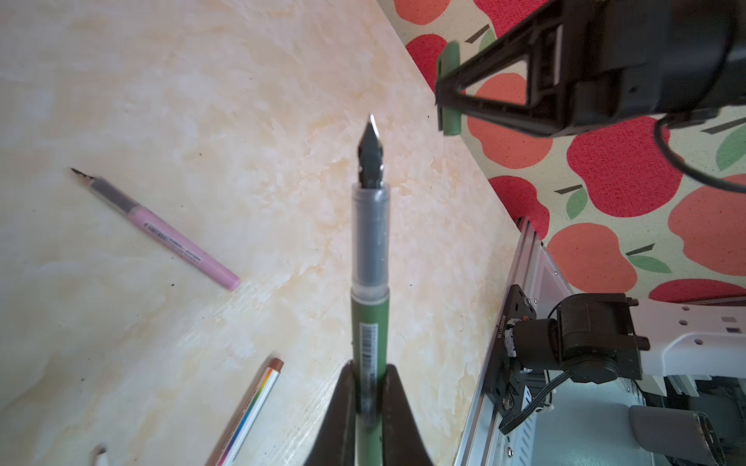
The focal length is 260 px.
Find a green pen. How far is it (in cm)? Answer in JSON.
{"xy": [371, 164], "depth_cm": 6.0}
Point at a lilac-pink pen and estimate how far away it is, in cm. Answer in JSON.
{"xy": [146, 220], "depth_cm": 17.9}
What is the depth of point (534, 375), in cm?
37.8
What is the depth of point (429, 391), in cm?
28.5
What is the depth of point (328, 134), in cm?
31.8
